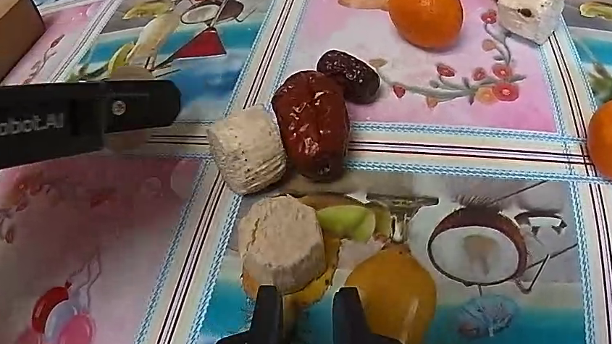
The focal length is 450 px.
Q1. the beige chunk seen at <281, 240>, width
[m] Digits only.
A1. 0.026

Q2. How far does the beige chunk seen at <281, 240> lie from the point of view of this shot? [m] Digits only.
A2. 0.137

